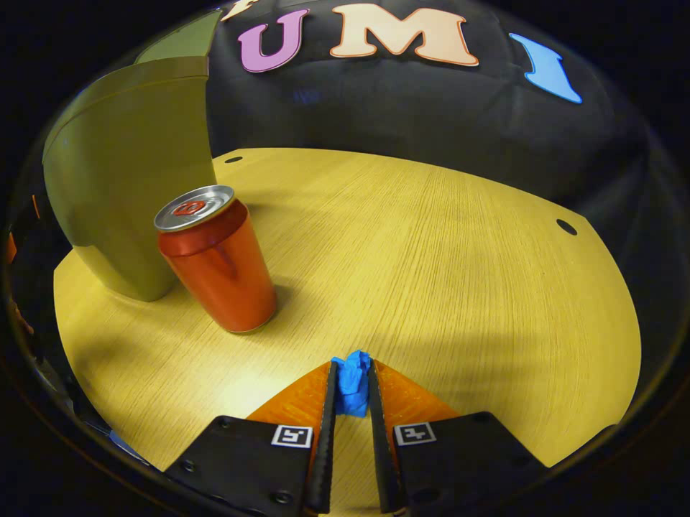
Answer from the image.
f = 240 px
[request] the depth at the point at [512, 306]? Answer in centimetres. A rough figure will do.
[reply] I'd say 17 centimetres.
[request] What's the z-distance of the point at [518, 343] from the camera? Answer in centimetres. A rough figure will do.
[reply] 14 centimetres.
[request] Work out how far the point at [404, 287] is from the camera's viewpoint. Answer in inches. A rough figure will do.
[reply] It's about 8 inches away.
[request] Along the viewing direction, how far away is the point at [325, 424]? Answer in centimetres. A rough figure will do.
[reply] Around 7 centimetres.
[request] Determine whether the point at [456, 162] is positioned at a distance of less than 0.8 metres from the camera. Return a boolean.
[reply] True
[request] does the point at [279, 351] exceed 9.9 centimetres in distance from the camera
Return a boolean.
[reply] True
